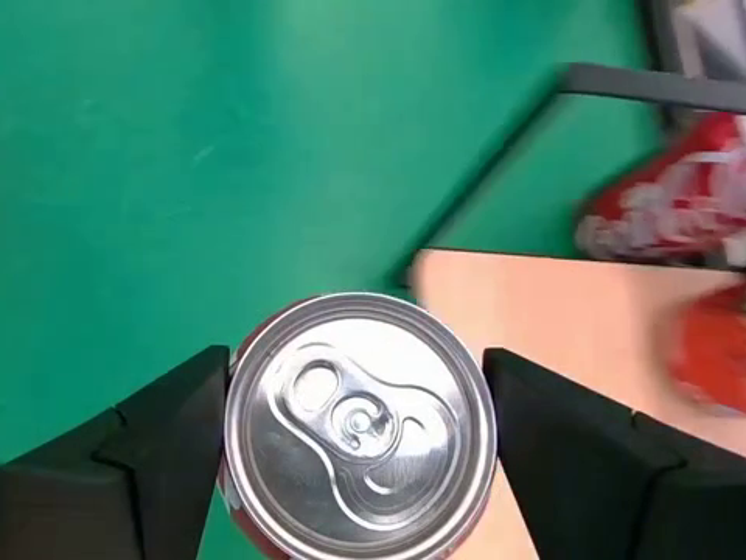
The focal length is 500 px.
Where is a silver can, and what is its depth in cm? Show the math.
Pixel: (361, 437)
Edges: (226, 426), (495, 426)
Apparent size = 495 − 226 = 269 px
Actual size ≈ 5.1 cm
Distance = focal length × actual size ÷ apparent size = 500 × 5.1 ÷ 269 = 9.5 cm
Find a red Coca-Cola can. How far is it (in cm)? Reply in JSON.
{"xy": [720, 184], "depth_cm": 24.0}
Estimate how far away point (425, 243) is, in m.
0.26
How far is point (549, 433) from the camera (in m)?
0.08
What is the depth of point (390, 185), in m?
0.34
